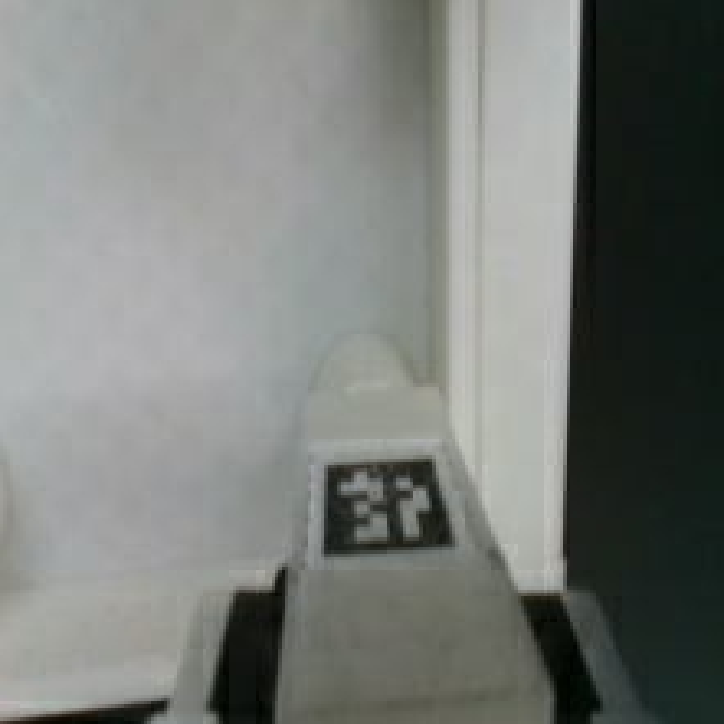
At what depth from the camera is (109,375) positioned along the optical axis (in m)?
0.140

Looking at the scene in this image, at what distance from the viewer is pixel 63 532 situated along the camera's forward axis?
0.146 meters

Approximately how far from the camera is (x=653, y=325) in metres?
0.146

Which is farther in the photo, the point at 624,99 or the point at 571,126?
the point at 624,99

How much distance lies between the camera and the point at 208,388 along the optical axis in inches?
5.57

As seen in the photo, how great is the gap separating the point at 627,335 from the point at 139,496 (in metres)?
0.139

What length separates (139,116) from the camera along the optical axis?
13.0cm

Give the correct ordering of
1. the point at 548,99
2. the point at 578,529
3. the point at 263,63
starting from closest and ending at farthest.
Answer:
the point at 548,99 → the point at 263,63 → the point at 578,529

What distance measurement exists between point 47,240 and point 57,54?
26mm

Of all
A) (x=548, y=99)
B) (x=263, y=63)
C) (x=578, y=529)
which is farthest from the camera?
(x=578, y=529)

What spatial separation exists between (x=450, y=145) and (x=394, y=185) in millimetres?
27

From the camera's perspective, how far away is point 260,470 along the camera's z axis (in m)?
0.146

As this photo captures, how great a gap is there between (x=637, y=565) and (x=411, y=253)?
0.294ft

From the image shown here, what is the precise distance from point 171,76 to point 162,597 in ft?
0.254

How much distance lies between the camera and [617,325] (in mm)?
146

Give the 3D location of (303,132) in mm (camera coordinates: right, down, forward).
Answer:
(-15, -33, 132)

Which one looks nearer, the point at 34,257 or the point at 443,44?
the point at 443,44

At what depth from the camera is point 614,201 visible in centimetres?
14.0

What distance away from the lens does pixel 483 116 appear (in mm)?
109

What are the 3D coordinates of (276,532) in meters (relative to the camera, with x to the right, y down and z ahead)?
(-0.024, 0.027, 0.149)

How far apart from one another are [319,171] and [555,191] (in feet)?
0.189

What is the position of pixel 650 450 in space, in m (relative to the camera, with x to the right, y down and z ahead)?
(0.085, 0.015, 0.152)
